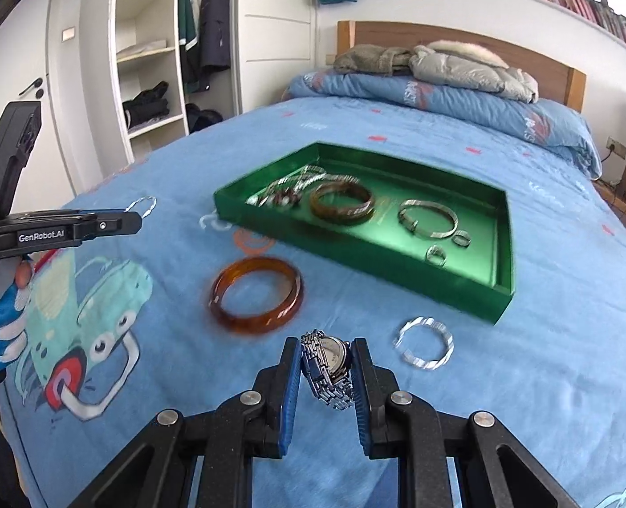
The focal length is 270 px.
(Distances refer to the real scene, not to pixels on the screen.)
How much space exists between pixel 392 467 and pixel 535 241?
318mm

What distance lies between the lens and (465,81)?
0.851 metres

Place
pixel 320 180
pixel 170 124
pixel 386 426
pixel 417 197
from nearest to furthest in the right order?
pixel 386 426
pixel 417 197
pixel 320 180
pixel 170 124

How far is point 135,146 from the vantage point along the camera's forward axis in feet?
4.352

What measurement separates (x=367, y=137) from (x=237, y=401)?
59.7 cm

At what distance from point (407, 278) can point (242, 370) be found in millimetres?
138

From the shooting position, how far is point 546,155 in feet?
2.366

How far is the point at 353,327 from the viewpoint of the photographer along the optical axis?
18.3 centimetres

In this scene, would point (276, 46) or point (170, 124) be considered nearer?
point (170, 124)

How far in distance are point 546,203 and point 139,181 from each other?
2.573 ft

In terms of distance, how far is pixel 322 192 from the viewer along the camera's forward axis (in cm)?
32.9

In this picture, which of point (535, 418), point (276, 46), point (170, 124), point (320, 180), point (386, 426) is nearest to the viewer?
point (386, 426)

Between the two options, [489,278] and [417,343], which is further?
[489,278]

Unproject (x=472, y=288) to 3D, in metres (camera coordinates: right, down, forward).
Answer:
(0.115, 0.024, 0.174)

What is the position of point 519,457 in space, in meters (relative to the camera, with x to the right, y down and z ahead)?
(0.049, 0.048, 0.037)

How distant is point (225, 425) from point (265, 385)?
24mm

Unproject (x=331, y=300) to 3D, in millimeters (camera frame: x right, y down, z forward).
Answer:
(14, 35, 204)

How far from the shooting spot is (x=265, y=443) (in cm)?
5.8

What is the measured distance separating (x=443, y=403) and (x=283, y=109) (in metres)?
1.017

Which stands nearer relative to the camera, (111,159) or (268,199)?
(268,199)

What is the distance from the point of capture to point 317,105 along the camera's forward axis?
961mm

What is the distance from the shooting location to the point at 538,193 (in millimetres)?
401

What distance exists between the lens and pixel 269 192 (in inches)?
13.39
